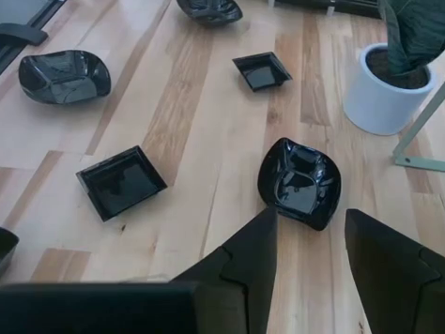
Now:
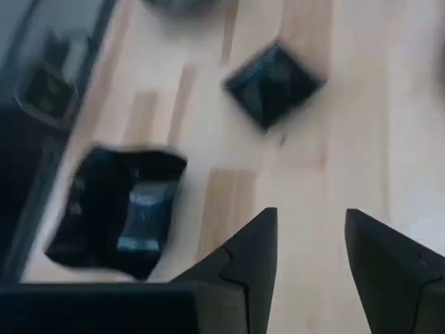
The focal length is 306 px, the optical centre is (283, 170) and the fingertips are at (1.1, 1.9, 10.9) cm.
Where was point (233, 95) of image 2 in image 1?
[87, 184]
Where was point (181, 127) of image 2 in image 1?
[27, 207]
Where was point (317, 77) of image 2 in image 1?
[163, 182]
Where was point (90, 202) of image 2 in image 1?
out of view
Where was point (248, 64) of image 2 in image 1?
[108, 161]
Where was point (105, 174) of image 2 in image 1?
out of view
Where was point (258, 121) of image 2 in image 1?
[105, 210]
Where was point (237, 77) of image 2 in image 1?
[95, 169]
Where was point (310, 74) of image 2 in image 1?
[156, 179]
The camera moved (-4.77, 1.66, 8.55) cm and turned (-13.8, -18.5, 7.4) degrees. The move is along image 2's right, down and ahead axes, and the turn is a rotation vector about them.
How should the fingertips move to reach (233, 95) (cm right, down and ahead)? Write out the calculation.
Match in image 1: (87, 184)
Lens distortion: small
Without the rotation = (87, 184) rotated by (13.8, 18.5, -7.4) degrees = (203, 129)
Shift in y = 129 - 95 = 34 px
Pixels from centre = 129 - 170 = -41 px
Depth = (focal length * move down - pixels from centre * move ahead) / shift = (306 * 1.66 - (-41) * 8.55) / 34 = (507.96 - (-350.55)) / 34 = 858.51 / 34 = 25.3 cm
Right of the camera = (x - centre x) * depth / focal length = (233 - 283) * 25.3 / 306 = -4.1 cm
Down from the camera = (y - centre y) * depth / focal length = (95 - 170) * 25.3 / 306 = -6.2 cm
Offset = (right, down, depth) - fingertips = (-4.1, -6.2, 25.3) - (1.1, 1.9, 10.9) = (-5.2, -8.1, 14.4) cm
Between the fingers? no
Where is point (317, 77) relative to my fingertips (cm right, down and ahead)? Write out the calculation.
Match in image 1: (163, 182)
Lens distortion: small
Without the rotation = (163, 182) rotated by (13.8, 18.5, -7.4) degrees = (264, 117)
Shift in x = 264 - 317 = -53 px
Pixels from centre = 264 - 283 = -19 px
Depth = (focal length * move right - pixels from centre * move ahead) / shift = (306 * (-4.77) - (-19) * 8.55) / (-53) = (-1459.62 - (-162.45)) / (-53) = -1297.17 / (-53) = 24.5 cm
Right of the camera = (x - centre x) * depth / focal length = (317 - 283) * 24.5 / 306 = 2.7 cm
Down from the camera = (y - centre y) * depth / focal length = (77 - 170) * 24.5 / 306 = -7.4 cm
Offset = (right, down, depth) - fingertips = (2.7, -7.4, 24.5) - (1.1, 1.9, 10.9) = (1.6, -9.3, 13.6) cm
Between the fingers? no
